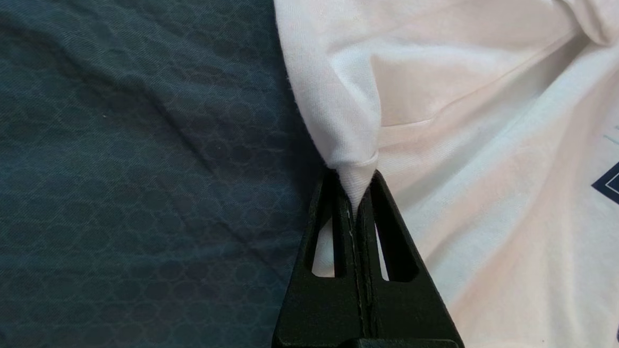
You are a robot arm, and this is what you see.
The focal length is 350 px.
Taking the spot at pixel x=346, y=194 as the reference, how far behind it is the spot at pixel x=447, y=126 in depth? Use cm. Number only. 2.8
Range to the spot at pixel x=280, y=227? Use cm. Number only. 12.1
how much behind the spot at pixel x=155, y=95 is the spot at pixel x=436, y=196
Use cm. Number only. 2.4
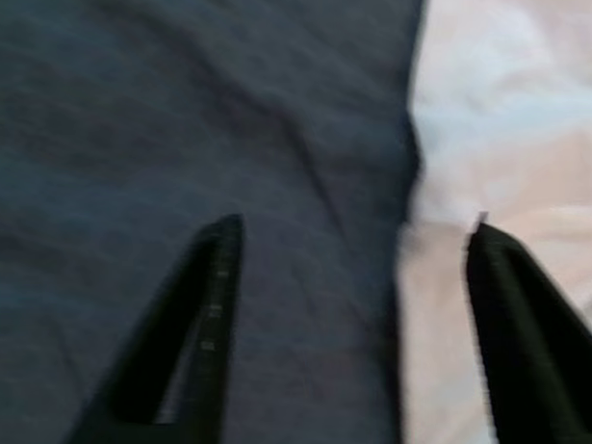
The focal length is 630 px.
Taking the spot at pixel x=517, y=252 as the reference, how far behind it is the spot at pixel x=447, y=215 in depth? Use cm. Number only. 4.5
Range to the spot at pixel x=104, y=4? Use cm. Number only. 13.3
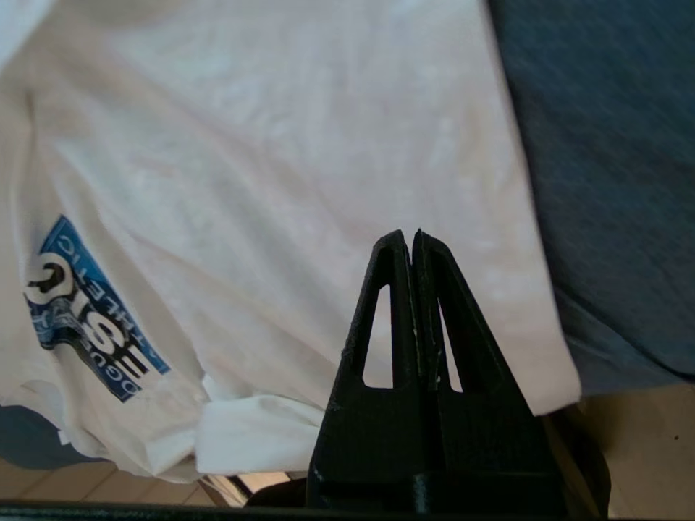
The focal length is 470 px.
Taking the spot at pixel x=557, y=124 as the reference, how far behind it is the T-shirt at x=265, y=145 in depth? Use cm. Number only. 5.9
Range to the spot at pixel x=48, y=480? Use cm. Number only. 135.1
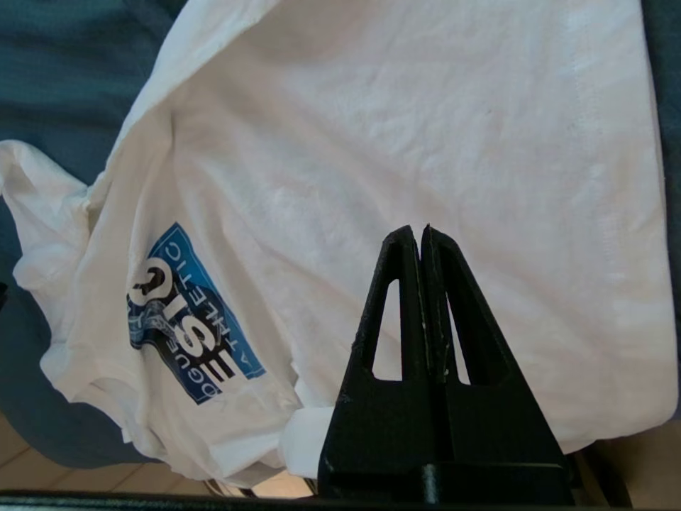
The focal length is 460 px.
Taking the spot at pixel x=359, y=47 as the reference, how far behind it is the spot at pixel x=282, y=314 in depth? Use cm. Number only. 9.2
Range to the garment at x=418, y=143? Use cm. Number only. 23.4
